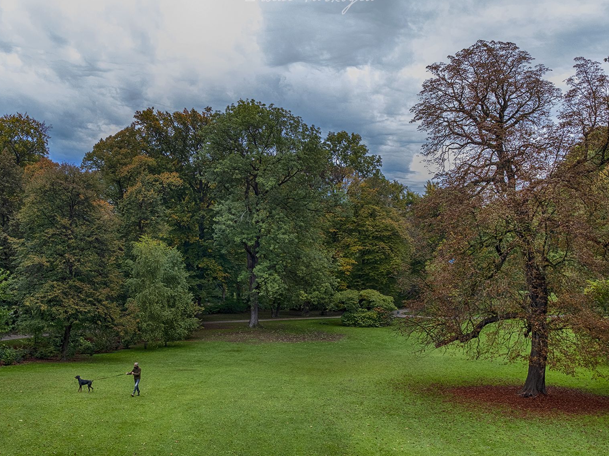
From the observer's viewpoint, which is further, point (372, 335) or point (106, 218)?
point (372, 335)

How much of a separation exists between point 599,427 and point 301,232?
2447 centimetres

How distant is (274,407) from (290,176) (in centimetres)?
2212

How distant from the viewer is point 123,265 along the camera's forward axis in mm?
31386

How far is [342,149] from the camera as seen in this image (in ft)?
180

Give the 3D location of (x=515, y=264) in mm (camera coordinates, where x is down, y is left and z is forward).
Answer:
(1247, -7296, 15316)

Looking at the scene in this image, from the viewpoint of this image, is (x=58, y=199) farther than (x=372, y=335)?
No

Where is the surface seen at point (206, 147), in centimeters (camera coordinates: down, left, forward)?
(-622, 759, 3481)

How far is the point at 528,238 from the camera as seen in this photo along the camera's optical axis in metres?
14.3

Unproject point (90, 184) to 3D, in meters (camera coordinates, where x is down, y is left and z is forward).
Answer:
(-2.52, 12.42, 26.14)

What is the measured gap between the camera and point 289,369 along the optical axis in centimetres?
2300

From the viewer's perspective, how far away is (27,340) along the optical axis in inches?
1126

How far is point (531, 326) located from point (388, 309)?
26.1 m

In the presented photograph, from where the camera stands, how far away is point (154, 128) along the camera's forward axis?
41.2 metres

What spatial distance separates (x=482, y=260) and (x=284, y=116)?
22.7m

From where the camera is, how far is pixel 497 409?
15406mm

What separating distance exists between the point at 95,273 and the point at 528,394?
74.2 ft

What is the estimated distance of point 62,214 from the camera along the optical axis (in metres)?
25.8

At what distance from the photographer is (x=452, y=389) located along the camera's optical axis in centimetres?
1867

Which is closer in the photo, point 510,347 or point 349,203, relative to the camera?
point 510,347

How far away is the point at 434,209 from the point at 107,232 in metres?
19.0

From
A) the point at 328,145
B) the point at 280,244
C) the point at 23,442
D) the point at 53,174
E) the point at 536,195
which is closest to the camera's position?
the point at 23,442

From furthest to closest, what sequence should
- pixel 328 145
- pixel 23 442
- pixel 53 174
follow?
pixel 328 145 > pixel 53 174 > pixel 23 442
